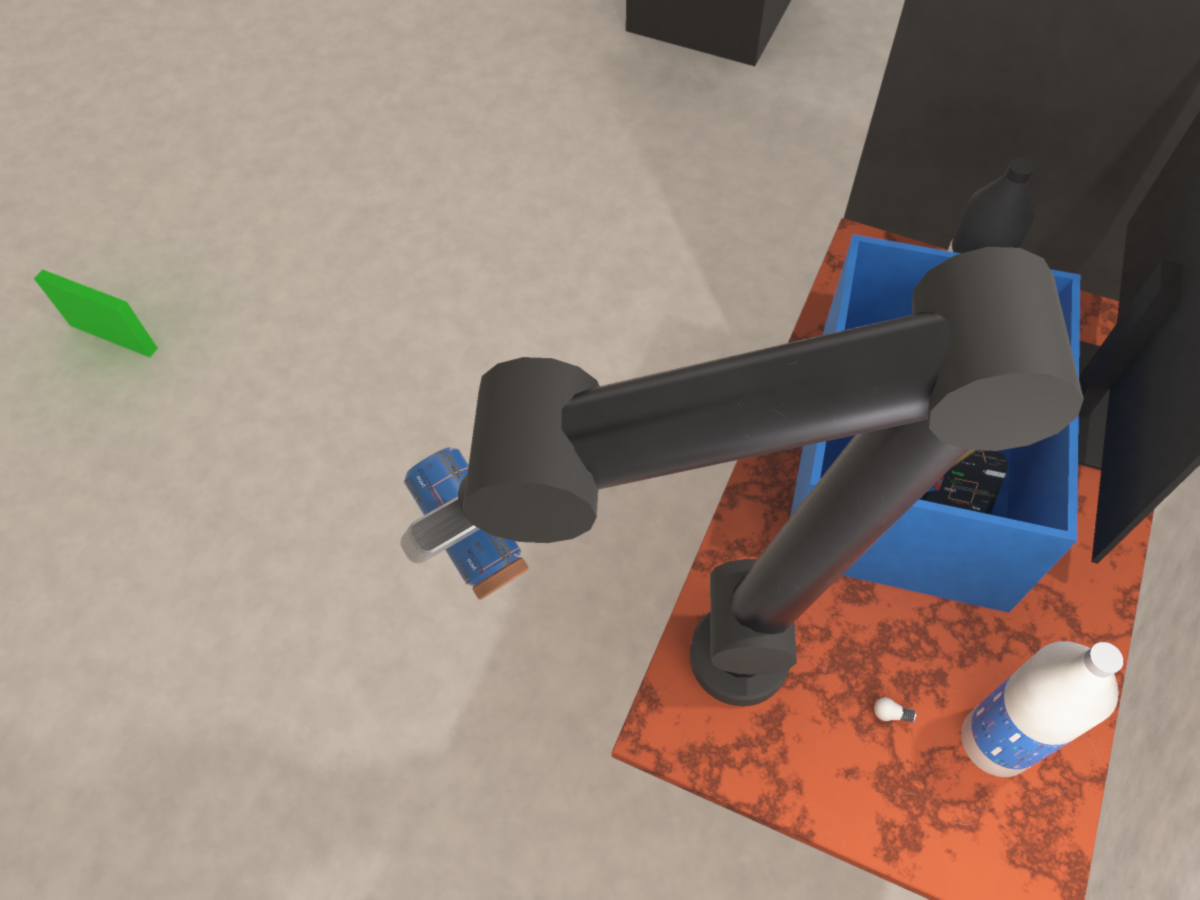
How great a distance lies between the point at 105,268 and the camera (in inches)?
110.98

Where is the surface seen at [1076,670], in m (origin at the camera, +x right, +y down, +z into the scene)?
(0.468, 0.217, 0.964)

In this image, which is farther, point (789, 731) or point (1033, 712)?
point (789, 731)

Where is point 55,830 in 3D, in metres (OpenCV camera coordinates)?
(-1.130, 0.790, 2.039)

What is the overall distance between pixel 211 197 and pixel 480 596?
8.032 feet

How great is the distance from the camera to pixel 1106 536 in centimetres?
121.7

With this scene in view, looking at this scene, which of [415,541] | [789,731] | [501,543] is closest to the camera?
[415,541]

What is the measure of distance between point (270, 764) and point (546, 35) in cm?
246.4

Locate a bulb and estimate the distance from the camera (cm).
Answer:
(893, 711), 120.2 cm

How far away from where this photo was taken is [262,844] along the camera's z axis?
2020 millimetres

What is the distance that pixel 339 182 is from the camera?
117.41 inches

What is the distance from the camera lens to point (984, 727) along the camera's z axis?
1135mm

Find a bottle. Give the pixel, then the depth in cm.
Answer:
(1042, 707), 99.9 cm

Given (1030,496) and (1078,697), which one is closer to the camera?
(1078,697)

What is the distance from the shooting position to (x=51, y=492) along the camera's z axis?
2447 millimetres

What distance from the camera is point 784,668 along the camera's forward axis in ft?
3.71

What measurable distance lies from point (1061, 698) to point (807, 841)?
0.35 meters

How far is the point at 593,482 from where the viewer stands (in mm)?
705

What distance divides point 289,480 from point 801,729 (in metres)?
1.63
